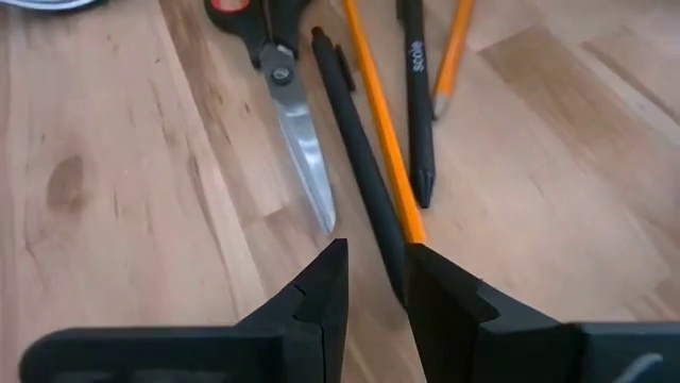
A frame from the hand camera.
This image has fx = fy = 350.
Question: Fingers closer to the scissors at pixel (272, 43) or the orange pencil at pixel (444, 84)?
Answer: The orange pencil is the closer one.

